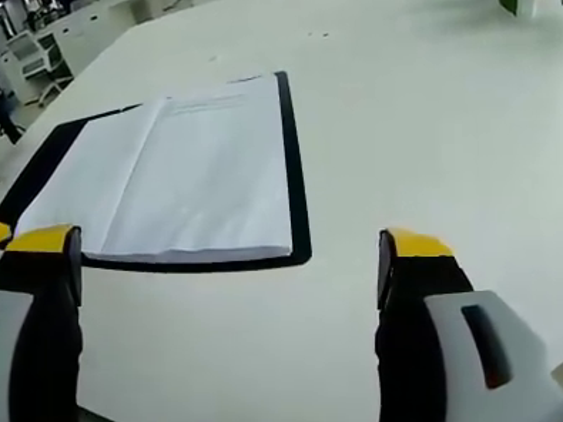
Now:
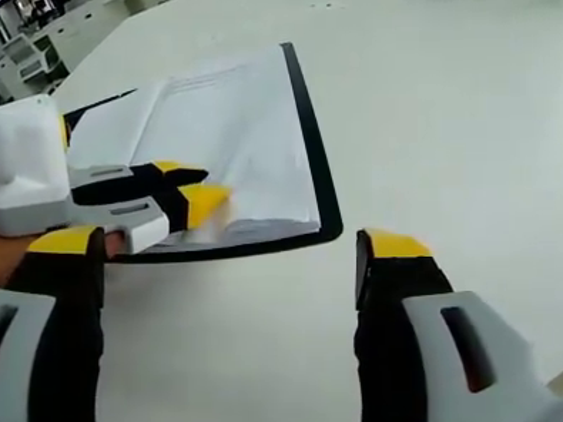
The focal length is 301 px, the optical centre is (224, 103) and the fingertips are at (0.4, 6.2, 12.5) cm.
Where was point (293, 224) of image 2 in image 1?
[268, 247]
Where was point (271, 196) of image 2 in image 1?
[251, 220]
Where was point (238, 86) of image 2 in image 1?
[233, 113]
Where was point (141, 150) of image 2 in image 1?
[140, 167]
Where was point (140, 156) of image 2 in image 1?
[138, 173]
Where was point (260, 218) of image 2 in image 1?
[239, 240]
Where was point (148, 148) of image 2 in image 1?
[146, 167]
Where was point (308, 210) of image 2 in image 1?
[283, 235]
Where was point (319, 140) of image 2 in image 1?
[300, 170]
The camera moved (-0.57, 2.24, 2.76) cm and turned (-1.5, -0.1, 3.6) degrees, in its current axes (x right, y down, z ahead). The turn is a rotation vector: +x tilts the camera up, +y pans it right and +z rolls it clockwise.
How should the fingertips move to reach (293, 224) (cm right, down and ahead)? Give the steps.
In image 1: (268, 247)
Lens distortion: large, but it has little effect on this depth
Without the rotation = (268, 247) rotated by (1.5, 0.1, -3.6) degrees = (277, 234)
Parallax in x = 277 - 293 = -16 px
Pixels from centre = 277 - 224 = 53 px
Depth = (focal length * move right - pixels from centre * move ahead) / parallax = (301 * (-0.57) - 53 * 2.76) / (-16) = (-171.57 - 146.28) / (-16) = -317.85 / (-16) = 19.9 cm
Right of the camera ≈ 4.9 cm
Down from the camera ≈ 8.6 cm
Offset = (right, down, depth) - fingertips = (4.9, 8.6, 19.9) - (0.4, 6.2, 12.5) = (4.5, 2.4, 7.4) cm
Would closing now pinch that exact spot? no
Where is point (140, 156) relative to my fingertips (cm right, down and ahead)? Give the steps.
In image 1: (138, 173)
Lens distortion: too large to triangulate
Depth ≈ 32.6 cm
Right of the camera ≈ -9.4 cm
Down from the camera ≈ 5.9 cm
Offset = (right, down, depth) - fingertips = (-9.4, 5.9, 32.6) - (0.4, 6.2, 12.5) = (-9.8, -0.3, 20.1) cm
Would closing now pinch that exact spot? no
